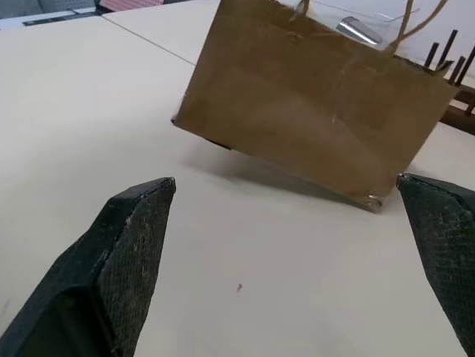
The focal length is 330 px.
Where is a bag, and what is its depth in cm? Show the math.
Location: (291, 94)
Opposite edges: (218, 7), (447, 105)
Apparent span = sqrt((447 - 218)^2 + (105 - 7)^2) = 249 px
Actual span ≈ 19.5 cm
Depth = focal length * actual span / apparent span = 330 * 19.5 / 249 = 25.8 cm
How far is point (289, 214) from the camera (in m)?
0.29
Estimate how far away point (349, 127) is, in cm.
27.2
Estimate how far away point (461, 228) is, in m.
0.07
